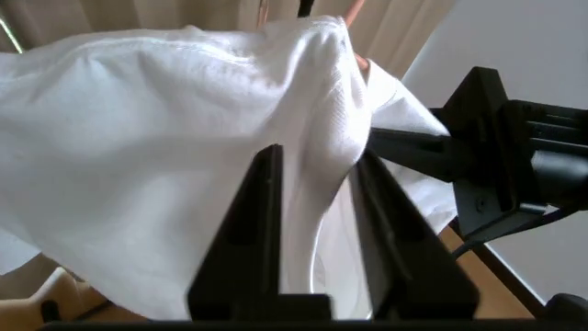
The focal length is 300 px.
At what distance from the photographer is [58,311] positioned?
1.085 meters

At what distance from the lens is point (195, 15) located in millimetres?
607

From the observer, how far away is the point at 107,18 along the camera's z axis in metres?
0.533

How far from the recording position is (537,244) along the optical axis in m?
1.243

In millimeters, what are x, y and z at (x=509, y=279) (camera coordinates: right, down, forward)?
(1035, 537, 1394)

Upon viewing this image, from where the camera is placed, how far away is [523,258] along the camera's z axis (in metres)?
1.318

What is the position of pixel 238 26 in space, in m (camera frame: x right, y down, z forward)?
(-0.119, -0.321, 0.682)

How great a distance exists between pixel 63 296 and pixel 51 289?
57 millimetres

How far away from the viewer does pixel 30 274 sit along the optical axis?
40.15 inches

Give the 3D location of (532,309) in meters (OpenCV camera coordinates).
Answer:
(1.099, 0.650, 1.341)

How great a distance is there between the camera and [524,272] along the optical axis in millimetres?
1335

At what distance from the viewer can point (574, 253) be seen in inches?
44.90

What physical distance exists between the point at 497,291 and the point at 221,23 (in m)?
1.634

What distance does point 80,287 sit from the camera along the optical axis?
3.713ft
